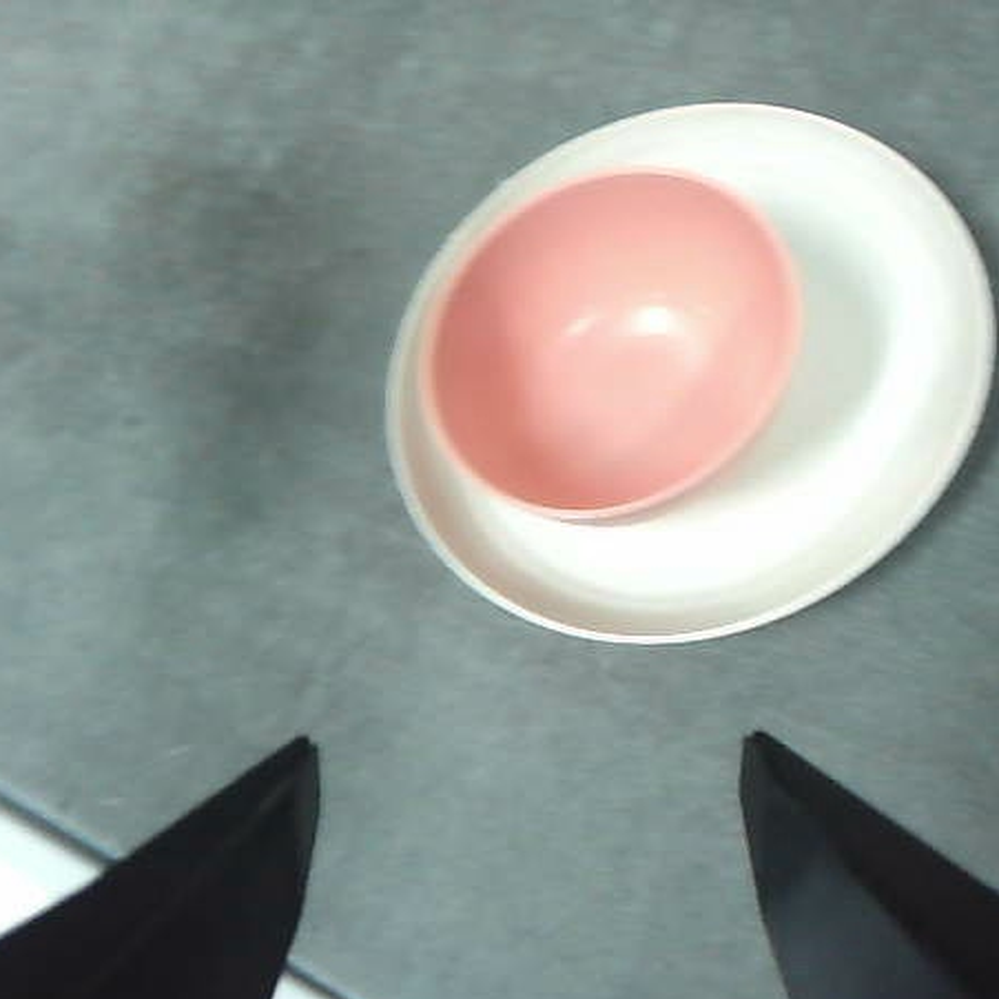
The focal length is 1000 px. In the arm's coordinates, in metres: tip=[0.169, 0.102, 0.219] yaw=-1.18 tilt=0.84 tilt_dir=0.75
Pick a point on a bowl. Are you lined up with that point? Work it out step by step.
Bowl: pixel (612, 333)
Going straight down, the gripper lands at: (766, 880)
Error right in the picture: about -0.040 m
Error up in the picture: about 0.195 m
Picture right, in the arm's axes = (cos(yaw), sin(yaw)) = (cos(-1.18), sin(-1.18)) = (0.381, -0.925)
Picture up, in the arm's axes = (-sin(yaw), cos(yaw)) = (0.925, 0.381)
Move = error right * picture right + error up * picture up = -0.040 * (0.381, -0.925) + 0.195 * (0.925, 0.381) = (0.165, 0.111) m
Goal = tip + move = (0.169, 0.102) + (0.165, 0.111) = (0.334, 0.213) m
Length of the move = sqrt(0.165^2 + 0.111^2) = 0.199 m
Lined up (within 0.02 m)? 0.199 >= 0.02, so no
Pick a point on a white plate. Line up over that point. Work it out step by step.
White plate: pixel (864, 444)
Going straight down, the gripper lands at: (766, 880)
Error right in the picture: about 0.045 m
Error up in the picture: about 0.135 m
Picture right, in the arm's axes = (cos(yaw), sin(yaw)) = (cos(-1.18), sin(-1.18)) = (0.381, -0.925)
Picture up, in the arm's axes = (-sin(yaw), cos(yaw)) = (0.925, 0.381)
Move = error right * picture right + error up * picture up = 0.045 * (0.381, -0.925) + 0.135 * (0.925, 0.381) = (0.142, 0.010) m
Goal = tip + move = (0.169, 0.102) + (0.142, 0.010) = (0.311, 0.112) m
Length of the move = sqrt(0.142^2 + 0.010^2) = 0.142 m
Already lined up (within 0.02 m)? 0.142 >= 0.02, so no
